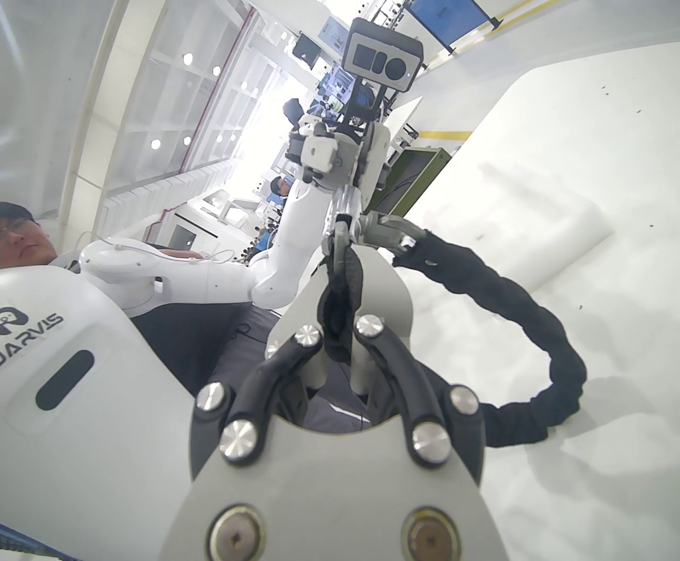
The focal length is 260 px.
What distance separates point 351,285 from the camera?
11.0cm

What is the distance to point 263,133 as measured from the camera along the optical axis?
594.2 centimetres

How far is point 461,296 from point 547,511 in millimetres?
255

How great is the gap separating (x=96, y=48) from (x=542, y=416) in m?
5.139

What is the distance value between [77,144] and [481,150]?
528.6cm

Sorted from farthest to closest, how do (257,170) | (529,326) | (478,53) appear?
(257,170)
(478,53)
(529,326)

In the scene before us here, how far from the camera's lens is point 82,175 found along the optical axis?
3.669 m

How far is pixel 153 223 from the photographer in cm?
537.4

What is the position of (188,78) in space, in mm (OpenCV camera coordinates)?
(-2789, -3571, 4447)

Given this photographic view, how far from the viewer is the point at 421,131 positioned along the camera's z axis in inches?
132.35

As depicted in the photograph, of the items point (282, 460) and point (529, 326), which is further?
point (529, 326)

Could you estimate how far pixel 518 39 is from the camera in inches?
91.77

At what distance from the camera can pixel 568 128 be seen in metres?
0.358

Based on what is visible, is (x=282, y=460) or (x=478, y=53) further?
(x=478, y=53)

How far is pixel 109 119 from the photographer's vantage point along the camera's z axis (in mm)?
3384

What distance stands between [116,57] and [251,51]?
3.139 meters

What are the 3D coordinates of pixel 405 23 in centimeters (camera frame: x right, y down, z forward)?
(111.9, -420.3, 405.9)
